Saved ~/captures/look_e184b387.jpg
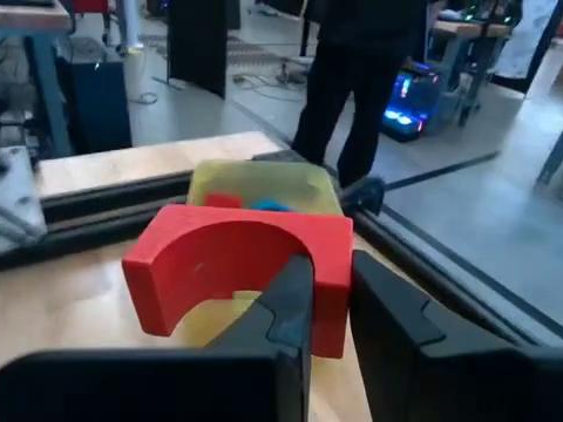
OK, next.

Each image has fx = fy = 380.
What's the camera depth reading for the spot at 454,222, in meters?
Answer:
2.026
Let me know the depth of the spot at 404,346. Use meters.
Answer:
0.062
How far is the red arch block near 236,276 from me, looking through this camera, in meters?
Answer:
0.122
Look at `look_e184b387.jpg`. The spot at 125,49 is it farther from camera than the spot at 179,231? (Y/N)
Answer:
Y
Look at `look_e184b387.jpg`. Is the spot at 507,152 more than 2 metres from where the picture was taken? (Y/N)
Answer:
Y
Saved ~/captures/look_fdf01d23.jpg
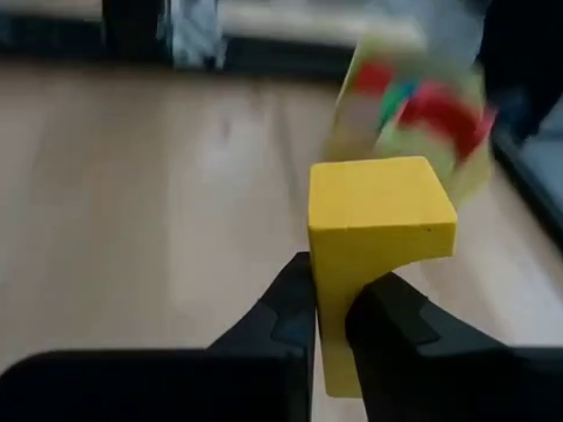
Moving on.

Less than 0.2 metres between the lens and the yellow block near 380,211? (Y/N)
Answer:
Y
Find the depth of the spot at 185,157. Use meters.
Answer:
0.306
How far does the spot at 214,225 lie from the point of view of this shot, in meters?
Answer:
0.272
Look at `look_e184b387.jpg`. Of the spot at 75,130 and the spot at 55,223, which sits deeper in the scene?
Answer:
spot at 75,130
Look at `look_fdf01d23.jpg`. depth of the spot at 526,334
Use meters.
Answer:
0.272
